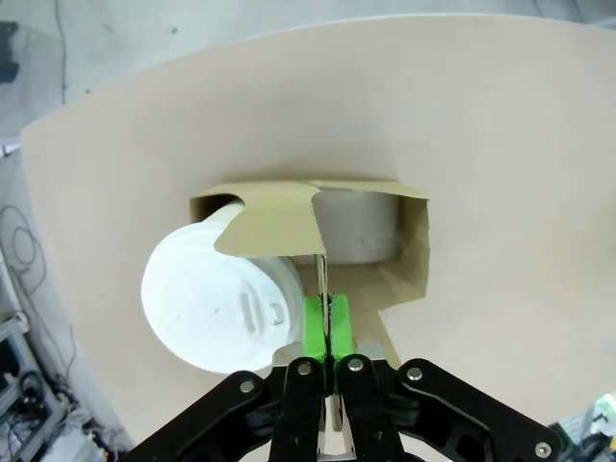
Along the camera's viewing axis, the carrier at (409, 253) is 35 centimeters out.
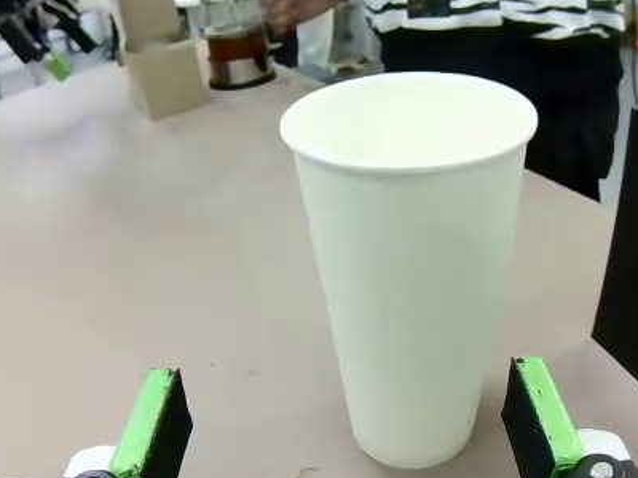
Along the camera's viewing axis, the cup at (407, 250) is 18 centimeters out.
